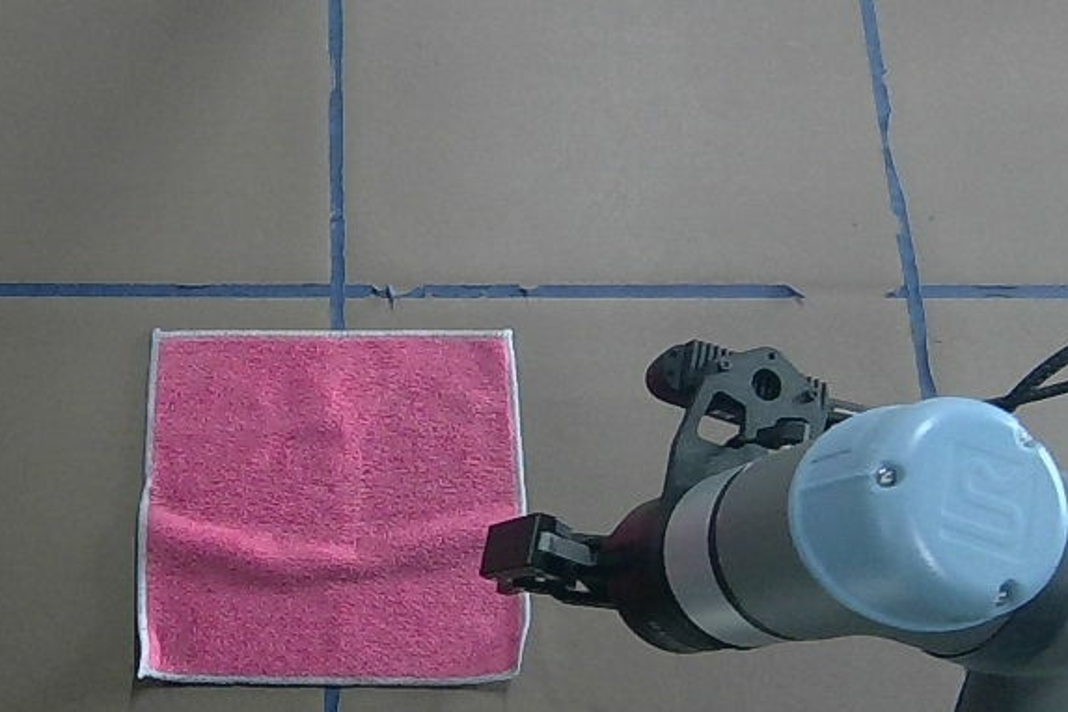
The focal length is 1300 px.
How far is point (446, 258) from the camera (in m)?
0.906
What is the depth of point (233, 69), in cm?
96.3
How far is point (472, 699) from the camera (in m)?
0.799
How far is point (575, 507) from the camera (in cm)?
84.1
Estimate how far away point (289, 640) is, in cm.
81.0
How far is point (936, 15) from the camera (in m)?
0.982
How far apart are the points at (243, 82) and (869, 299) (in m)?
0.471
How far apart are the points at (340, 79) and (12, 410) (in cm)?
34.3
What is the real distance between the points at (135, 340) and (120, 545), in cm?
14.7
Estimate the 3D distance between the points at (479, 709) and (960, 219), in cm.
49.4
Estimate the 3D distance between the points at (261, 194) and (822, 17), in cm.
44.7
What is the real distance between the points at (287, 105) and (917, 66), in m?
0.471
